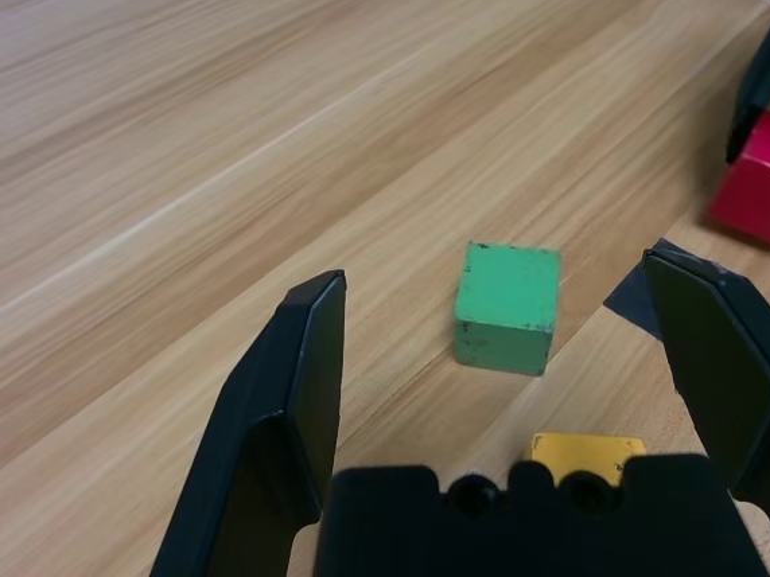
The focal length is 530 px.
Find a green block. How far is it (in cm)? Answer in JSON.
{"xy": [508, 307], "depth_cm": 21.2}
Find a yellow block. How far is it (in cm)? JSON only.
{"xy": [586, 448], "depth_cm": 18.3}
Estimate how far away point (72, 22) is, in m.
0.42
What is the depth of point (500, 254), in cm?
22.7
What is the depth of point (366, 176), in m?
0.32
